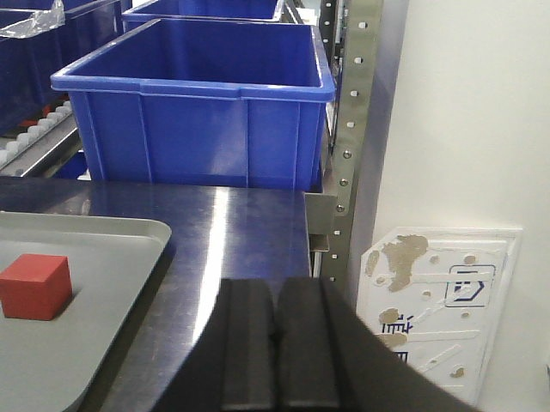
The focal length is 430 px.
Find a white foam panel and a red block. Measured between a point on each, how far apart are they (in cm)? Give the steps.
White foam panel: at (447, 300), depth ≈ 82.9 cm
Red block: at (35, 287), depth ≈ 29.6 cm
Offset across the image ≈ 51.7 cm
Depth offset = 82.9 - 29.6 = 53.3 cm
Straight-line distance = sqrt(offset across the image^2 + depth offset^2) = sqrt(51.7^2 + 53.3^2) = 74.3 cm
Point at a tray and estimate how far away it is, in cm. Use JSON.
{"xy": [142, 245], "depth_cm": 41.0}
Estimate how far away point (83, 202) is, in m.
0.507
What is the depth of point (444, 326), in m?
0.844
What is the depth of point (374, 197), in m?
0.783
